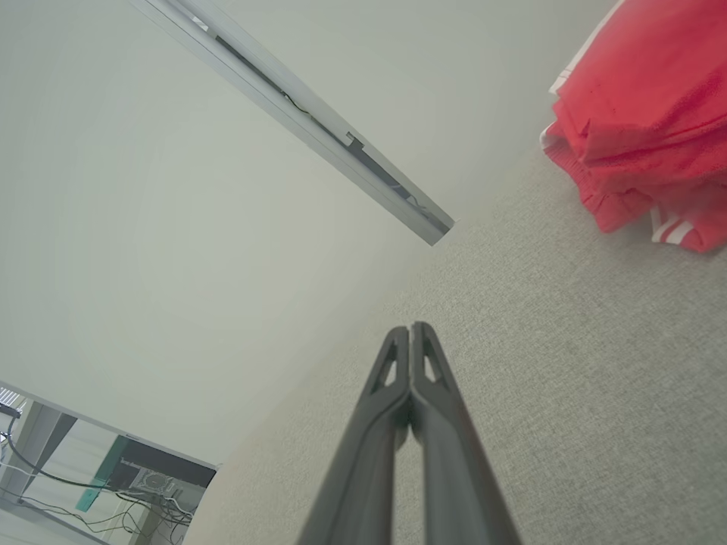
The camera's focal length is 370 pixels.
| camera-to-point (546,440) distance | 16.9 centimetres |
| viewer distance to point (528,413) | 18.7 centimetres |
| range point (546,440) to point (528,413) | 1.9 centimetres |
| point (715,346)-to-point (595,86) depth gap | 4.9 centimetres |
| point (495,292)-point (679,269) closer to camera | point (679,269) |
